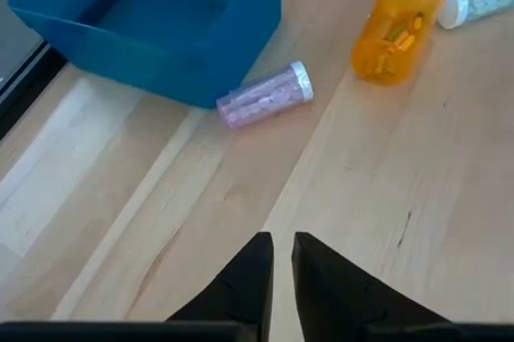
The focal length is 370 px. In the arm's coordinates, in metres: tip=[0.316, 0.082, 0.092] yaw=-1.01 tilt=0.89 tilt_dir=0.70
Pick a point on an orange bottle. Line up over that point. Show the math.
Orange bottle: pixel (396, 32)
Spot straight below the gripper: (300, 321)
Error right in the picture ≈ 0.076 m
Error up in the picture ≈ 0.167 m
Picture right, in the arm's axes = (cos(yaw), sin(yaw)) = (cos(-1.01), sin(-1.01)) = (0.532, -0.847)
Picture up, in the arm's axes = (-sin(yaw), cos(yaw)) = (0.847, 0.532)
Move = error right × picture right + error up × picture up = 0.076 × (0.532, -0.847) + 0.167 × (0.847, 0.532) = (0.182, 0.024) m
New position = tip + move = (0.316, 0.082) + (0.182, 0.024) = (0.498, 0.106) m
Distance to move = √(0.182² + 0.024²) = 0.184 m
Lined up already (within 0.02 m)? 0.184 ≥ 0.02, so no
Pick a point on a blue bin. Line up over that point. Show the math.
Blue bin: pixel (199, 51)
Spot straight below the gripper: (300, 321)
Error right in the picture ≈ -0.044 m
Error up in the picture ≈ 0.140 m
Picture right, in the arm's axes = (cos(yaw), sin(yaw)) = (cos(-1.01), sin(-1.01)) = (0.532, -0.847)
Picture up, in the arm's axes = (-sin(yaw), cos(yaw)) = (0.847, 0.532)
Move = error right × picture right + error up × picture up = -0.044 × (0.532, -0.847) + 0.140 × (0.847, 0.532) = (0.095, 0.112) m
New position = tip + move = (0.316, 0.082) + (0.095, 0.112) = (0.411, 0.194) m
Distance to move = √(0.095² + 0.112²) = 0.147 m
Lined up already (within 0.02 m)? 0.147 ≥ 0.02, so no
